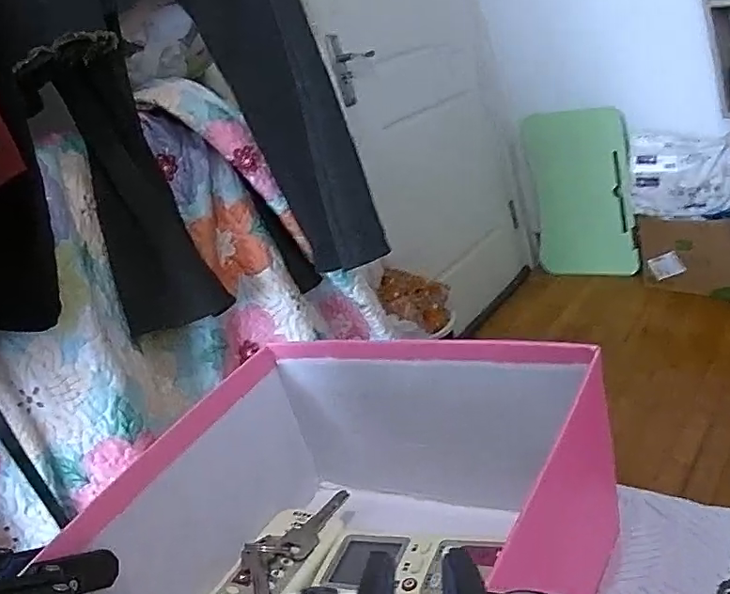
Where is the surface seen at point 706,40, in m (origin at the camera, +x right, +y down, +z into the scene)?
(0.981, -0.799, 1.811)

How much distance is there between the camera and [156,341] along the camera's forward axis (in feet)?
3.402

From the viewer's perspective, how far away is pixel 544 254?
8.253 ft

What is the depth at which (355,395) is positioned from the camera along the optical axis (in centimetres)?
39.8

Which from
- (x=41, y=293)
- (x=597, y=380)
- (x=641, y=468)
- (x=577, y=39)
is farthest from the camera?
(x=577, y=39)

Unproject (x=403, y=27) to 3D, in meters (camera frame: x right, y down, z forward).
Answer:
(0.102, -0.804, 1.974)

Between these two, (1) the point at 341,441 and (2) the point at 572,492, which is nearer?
(2) the point at 572,492

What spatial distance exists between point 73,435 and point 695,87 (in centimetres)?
191.5

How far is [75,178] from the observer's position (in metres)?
0.959

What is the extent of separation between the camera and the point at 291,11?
0.953 m

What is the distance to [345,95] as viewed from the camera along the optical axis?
5.860 ft

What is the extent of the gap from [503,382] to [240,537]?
177 millimetres

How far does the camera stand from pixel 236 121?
1.077 metres

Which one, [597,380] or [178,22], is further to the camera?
[178,22]

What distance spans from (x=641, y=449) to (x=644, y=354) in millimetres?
429

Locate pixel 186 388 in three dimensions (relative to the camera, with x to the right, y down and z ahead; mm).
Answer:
(-281, 138, 1070)

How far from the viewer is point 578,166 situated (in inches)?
90.54

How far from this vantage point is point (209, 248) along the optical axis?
1.101 meters

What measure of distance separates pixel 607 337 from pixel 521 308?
38.3 cm

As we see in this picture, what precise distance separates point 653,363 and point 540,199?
0.866m

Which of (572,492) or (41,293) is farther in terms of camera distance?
(41,293)

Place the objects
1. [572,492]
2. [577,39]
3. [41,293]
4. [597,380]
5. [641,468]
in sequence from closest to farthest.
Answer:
[572,492] < [597,380] < [41,293] < [641,468] < [577,39]

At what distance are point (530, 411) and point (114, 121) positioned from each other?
87.1cm
